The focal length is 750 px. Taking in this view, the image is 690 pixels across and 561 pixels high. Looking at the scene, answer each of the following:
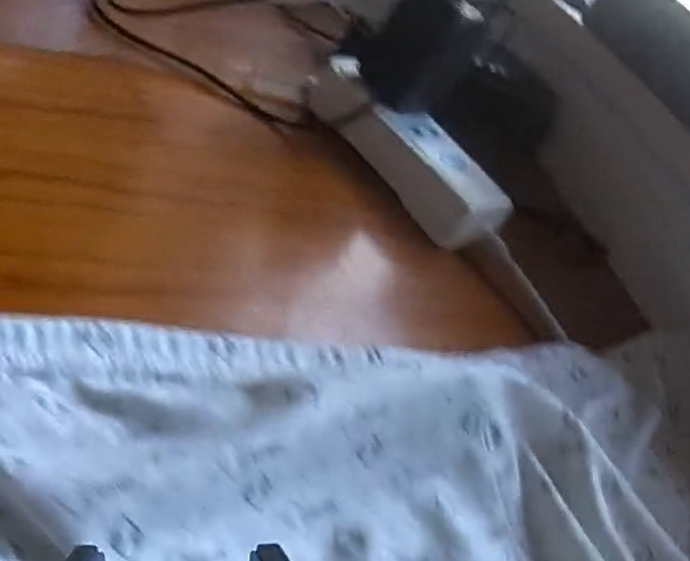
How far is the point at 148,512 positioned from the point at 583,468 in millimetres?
194

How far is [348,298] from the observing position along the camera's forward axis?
12.71 inches

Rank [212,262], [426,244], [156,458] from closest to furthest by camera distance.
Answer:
[156,458] → [212,262] → [426,244]

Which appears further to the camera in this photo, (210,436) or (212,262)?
(212,262)

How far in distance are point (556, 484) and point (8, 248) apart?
0.231 m

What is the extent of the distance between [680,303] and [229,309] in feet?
1.020

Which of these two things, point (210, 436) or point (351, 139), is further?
point (351, 139)

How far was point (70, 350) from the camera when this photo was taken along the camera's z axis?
218 millimetres

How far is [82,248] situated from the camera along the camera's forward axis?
26.2 cm

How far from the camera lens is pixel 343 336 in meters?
0.303

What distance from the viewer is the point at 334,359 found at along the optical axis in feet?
0.927

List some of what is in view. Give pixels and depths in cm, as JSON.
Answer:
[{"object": "white power strip", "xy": [424, 162], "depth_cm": 38.6}, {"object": "white garment", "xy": [263, 474], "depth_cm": 22.1}, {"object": "wooden tabletop", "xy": [143, 182], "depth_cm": 30.8}]

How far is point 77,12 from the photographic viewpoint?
387mm

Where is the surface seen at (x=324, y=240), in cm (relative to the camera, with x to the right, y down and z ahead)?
(-0.9, -1.8, 34.3)

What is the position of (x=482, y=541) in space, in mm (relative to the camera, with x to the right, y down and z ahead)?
(51, 89, 255)

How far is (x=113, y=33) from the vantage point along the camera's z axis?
15.26 inches

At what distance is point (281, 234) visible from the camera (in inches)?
13.01

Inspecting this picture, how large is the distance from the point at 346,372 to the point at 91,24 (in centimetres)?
24.5
